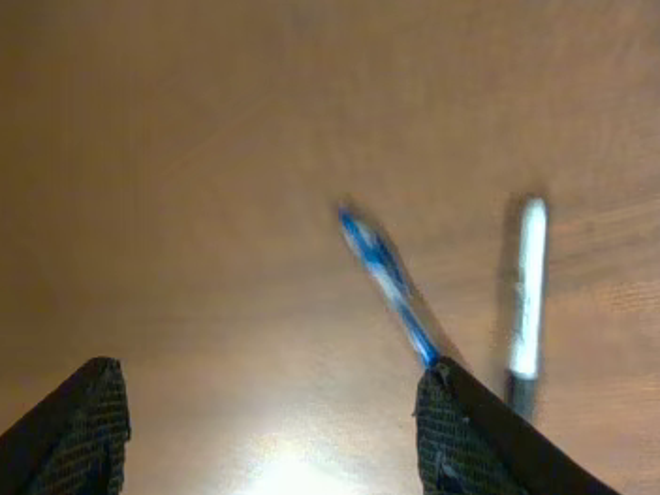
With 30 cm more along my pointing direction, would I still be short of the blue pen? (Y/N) N
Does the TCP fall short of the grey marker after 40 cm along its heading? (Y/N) N
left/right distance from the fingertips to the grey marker 12.8 cm to the right to line up with the grey marker.
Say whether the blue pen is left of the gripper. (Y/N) N
